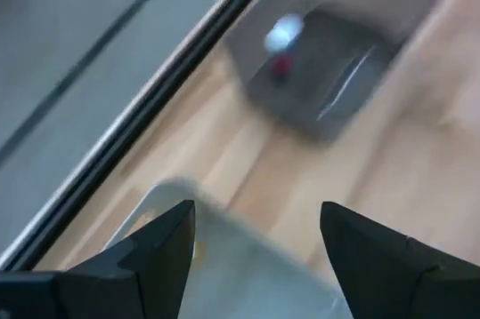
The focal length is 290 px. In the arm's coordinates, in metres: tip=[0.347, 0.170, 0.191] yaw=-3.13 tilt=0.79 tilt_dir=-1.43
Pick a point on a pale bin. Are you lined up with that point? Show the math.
Pale bin: pixel (240, 275)
Spot straight below the gripper: (269, 262)
Error right in the image ≈ -0.029 m
Error up in the image ≈ -0.012 m
Image right, in the arm's axes = (cos(yaw), sin(yaw)) = (cos(-3.13), sin(-3.13)) = (-1.000, -0.012)
Image up, in the arm's axes = (-sin(yaw), cos(yaw)) = (0.012, -1.000)
Move = error right × image right + error up × image up = -0.029 × (-1.000, -0.012) + (-0.012) × (0.012, -1.000) = (0.029, 0.012) m
Target = tip + move = (0.347, 0.170) + (0.029, 0.012) = (0.376, 0.182) m
Length of the move = √(0.029² + 0.012²) = 0.031 m
Lined up (within 0.02 m)? 0.031 ≥ 0.02, so no
